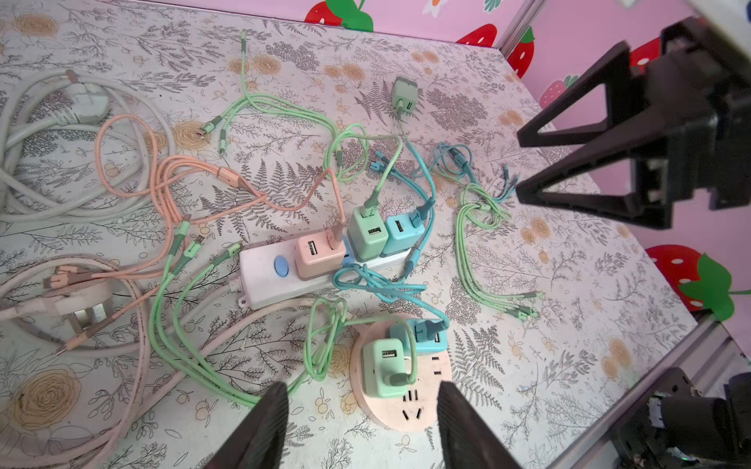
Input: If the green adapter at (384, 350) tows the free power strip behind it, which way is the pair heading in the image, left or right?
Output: right
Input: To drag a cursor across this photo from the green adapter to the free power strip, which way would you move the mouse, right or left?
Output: left
